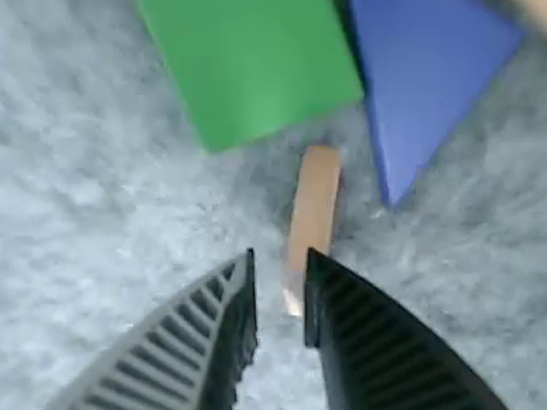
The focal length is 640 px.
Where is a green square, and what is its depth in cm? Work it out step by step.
Location: (245, 24)
Edge pixels: (169, 71), (334, 11)
Apparent size = sqrt((334 - 169)^2 + (71 - 11)^2) = 176 px
Actual size ≈ 3.5 cm
Depth = focal length * actual size / apparent size = 640 * 3.5 / 176 = 12.7 cm
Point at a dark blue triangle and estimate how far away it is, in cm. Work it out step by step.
Location: (433, 45)
Edge pixels: (359, 50), (515, 24)
Apparent size = sqrt((515 - 359)^2 + (50 - 24)^2) = 158 px
Actual size ≈ 3.2 cm
Depth = focal length * actual size / apparent size = 640 * 3.2 / 158 = 13.0 cm
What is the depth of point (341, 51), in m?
0.128
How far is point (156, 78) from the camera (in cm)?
14.1
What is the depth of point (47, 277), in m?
0.163
